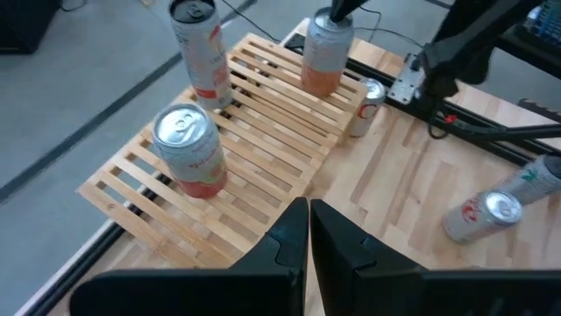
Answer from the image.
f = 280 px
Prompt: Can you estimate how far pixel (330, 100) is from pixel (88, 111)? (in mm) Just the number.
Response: 1742

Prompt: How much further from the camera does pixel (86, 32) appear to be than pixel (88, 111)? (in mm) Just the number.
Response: 343

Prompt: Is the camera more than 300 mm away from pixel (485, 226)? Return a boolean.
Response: True

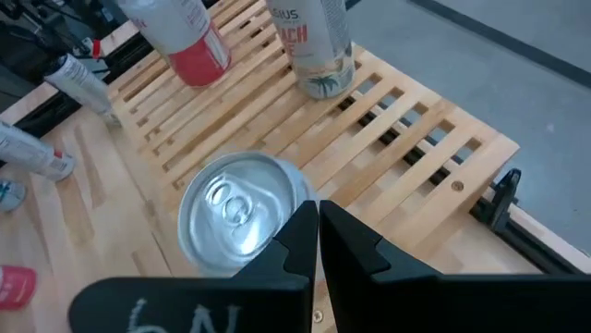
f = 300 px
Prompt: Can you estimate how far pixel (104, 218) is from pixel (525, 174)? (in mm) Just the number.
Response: 1363

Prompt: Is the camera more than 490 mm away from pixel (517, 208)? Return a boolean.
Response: False

